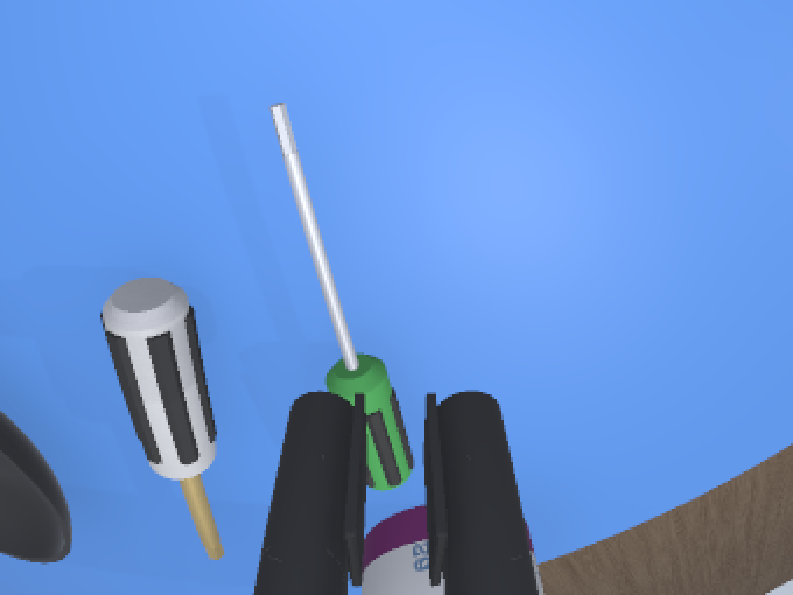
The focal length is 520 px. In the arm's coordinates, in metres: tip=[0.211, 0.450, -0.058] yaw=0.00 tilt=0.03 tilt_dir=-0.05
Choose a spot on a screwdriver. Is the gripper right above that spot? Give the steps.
Screwdriver: pixel (353, 369)
Going straight down, the gripper lands at: (391, 324)
Gap right in the image: about -0.010 m
Gap up in the image: about -0.007 m
Image right, in the arm's axes = (cos(yaw), sin(yaw)) = (cos(0.00), sin(0.00)) = (1.000, 0.000)
Image up, in the arm's axes = (-sin(yaw), cos(yaw)) = (0.000, 1.000)
Move = gap right * image right + gap up * image up = -0.010 * (1.000, 0.000) + (-0.007) * (0.000, 1.000) = (-0.010, -0.007) m
New position = tip + move = (0.211, 0.450) + (-0.010, -0.007) = (0.201, 0.443) m
Distance to move = sqrt((-0.010)^2 + (-0.007)^2) = 0.012 m
Lined up (within 0.02 m)? 0.012 < 0.02, so yes
